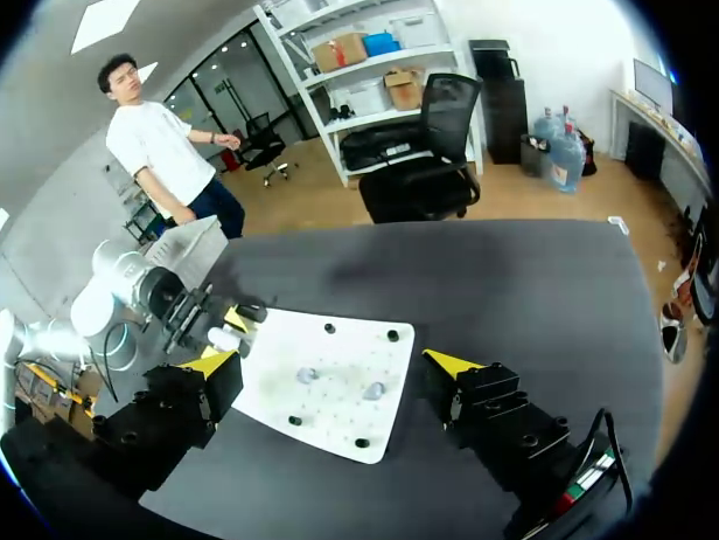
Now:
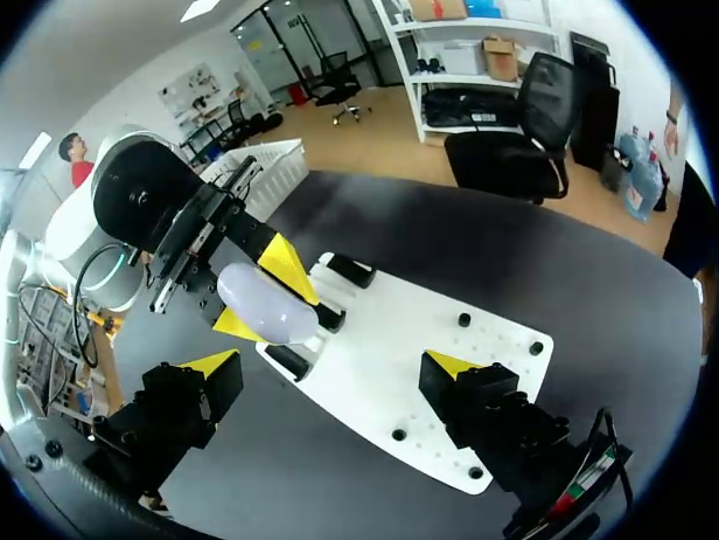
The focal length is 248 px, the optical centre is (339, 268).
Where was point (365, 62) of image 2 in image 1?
[289, 118]
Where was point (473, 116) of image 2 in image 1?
[387, 151]
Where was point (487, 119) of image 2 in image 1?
[401, 150]
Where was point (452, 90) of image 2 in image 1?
[366, 131]
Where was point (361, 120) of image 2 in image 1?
[289, 177]
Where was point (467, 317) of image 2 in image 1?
[332, 325]
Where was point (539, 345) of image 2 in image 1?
[395, 333]
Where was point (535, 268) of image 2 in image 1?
[395, 275]
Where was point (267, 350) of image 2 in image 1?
hidden
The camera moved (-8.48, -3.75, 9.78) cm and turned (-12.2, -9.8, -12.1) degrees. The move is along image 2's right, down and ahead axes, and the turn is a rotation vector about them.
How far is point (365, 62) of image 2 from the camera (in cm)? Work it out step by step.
Match in image 1: (289, 118)
Lens distortion: too large to triangulate
Depth: about 279.0 cm
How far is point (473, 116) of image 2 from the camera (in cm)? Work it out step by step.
Match in image 1: (387, 151)
Lens distortion: too large to triangulate
Depth: about 135.6 cm
